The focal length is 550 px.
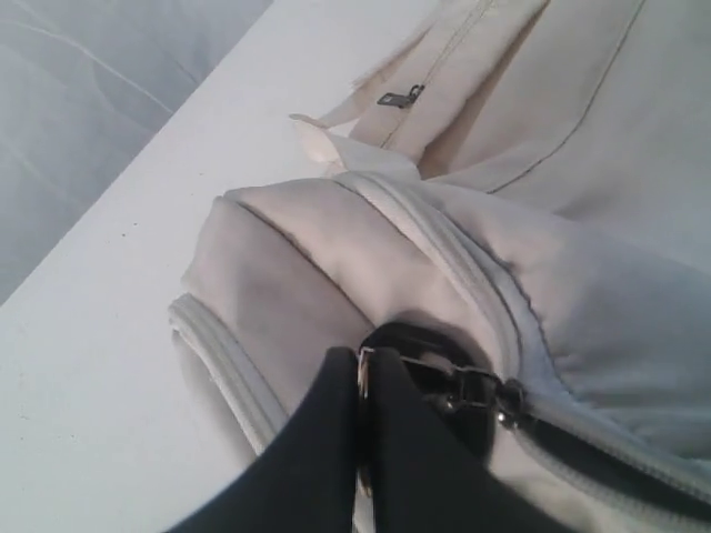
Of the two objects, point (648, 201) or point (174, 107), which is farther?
point (174, 107)

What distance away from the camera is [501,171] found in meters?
0.319

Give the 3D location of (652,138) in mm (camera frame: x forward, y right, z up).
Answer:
(287, 155, 54)

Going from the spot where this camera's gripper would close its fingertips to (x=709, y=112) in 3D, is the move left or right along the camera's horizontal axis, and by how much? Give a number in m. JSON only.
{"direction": "right", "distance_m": 0.178}

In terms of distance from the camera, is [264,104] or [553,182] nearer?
[553,182]

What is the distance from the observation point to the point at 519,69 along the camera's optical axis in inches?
13.30

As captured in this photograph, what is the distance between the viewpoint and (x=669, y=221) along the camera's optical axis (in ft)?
0.876

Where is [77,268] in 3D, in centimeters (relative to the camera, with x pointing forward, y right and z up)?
(56.4, -28.3, -2.7)

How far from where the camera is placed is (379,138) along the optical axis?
35.7cm

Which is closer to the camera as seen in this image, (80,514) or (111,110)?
(80,514)

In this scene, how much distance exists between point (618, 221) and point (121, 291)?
16.88 inches

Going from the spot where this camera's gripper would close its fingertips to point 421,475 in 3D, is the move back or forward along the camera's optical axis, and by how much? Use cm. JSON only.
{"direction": "back", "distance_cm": 4.9}

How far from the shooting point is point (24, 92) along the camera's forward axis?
0.537 metres

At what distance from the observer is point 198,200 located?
1.713ft

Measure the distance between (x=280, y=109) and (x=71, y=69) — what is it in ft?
0.708

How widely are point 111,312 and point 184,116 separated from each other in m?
0.219

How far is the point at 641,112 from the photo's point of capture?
0.295 meters

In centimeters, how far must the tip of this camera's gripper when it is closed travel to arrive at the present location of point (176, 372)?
36.6

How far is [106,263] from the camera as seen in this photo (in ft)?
1.789

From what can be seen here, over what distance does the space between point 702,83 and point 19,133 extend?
0.584m

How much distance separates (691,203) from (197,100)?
1.580ft

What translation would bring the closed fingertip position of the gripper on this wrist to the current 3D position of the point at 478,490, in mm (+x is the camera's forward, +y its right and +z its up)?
(-52, 14, 1)

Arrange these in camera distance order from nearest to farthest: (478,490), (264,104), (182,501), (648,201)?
1. (478,490)
2. (648,201)
3. (182,501)
4. (264,104)

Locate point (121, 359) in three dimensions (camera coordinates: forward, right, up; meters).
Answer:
(0.481, -0.203, -0.103)

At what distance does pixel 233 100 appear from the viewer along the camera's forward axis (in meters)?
0.561

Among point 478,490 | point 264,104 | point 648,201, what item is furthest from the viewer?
point 264,104

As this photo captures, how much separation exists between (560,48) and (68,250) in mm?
511
